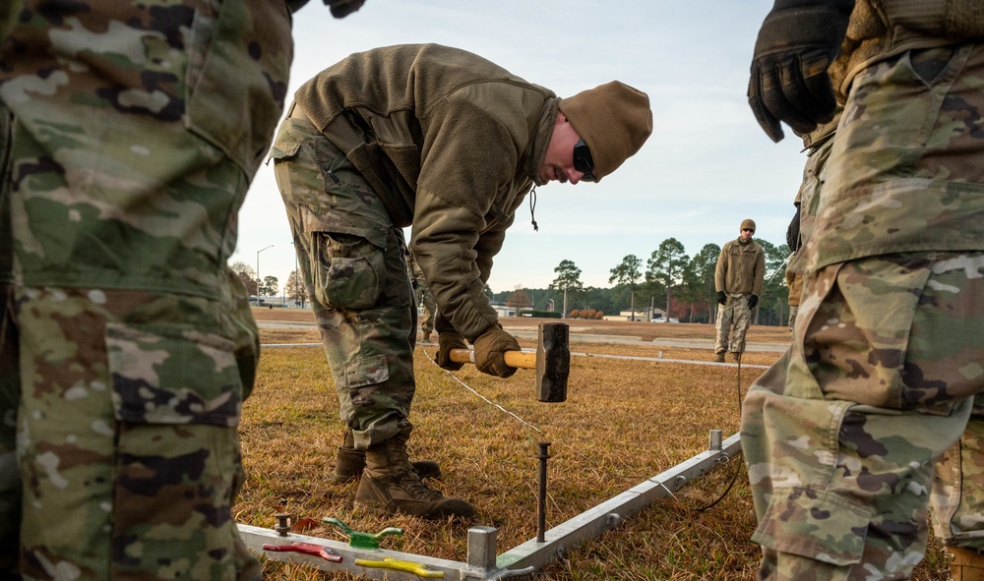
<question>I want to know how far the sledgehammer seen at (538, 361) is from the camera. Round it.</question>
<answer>2.3 metres</answer>
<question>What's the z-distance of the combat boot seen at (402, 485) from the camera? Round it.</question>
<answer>2.4 metres</answer>
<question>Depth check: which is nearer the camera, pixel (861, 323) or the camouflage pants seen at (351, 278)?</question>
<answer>pixel (861, 323)</answer>
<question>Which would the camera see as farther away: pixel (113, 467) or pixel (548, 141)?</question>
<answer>pixel (548, 141)</answer>
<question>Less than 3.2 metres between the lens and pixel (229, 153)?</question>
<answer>yes</answer>
